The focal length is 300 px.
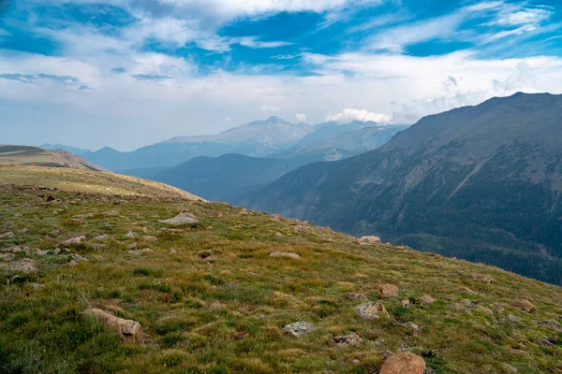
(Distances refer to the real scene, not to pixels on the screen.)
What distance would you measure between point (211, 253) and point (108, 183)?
64.5 meters

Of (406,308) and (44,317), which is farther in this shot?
(406,308)

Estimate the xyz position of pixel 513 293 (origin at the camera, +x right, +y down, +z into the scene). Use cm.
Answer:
(1795, 820, 2327)

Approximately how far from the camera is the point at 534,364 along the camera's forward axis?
12.2 m

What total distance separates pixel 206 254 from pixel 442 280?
17.9 m

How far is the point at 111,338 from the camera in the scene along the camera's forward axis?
9.58 metres

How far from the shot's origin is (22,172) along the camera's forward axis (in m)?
71.5

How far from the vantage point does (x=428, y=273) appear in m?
24.7

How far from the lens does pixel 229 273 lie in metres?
18.0

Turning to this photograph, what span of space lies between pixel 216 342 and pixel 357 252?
2099 centimetres

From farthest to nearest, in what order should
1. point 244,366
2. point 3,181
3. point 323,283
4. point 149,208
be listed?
point 3,181, point 149,208, point 323,283, point 244,366

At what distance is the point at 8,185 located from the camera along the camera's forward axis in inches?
2018

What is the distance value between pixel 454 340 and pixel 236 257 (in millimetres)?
14131

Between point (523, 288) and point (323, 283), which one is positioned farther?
point (523, 288)

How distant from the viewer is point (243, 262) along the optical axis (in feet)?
69.8

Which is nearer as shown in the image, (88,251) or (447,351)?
(447,351)

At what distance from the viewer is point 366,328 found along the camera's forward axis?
42.4 feet

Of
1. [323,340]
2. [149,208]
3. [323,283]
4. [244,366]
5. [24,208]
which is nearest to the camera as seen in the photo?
[244,366]

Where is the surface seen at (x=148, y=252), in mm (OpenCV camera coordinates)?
(-9220, 4594, 20984)

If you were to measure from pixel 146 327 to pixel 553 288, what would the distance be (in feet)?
123

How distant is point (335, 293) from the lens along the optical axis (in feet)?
57.0

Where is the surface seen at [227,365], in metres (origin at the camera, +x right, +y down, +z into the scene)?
(-1.62, 5.38, 9.09)

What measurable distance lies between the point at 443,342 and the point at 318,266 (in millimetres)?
10603
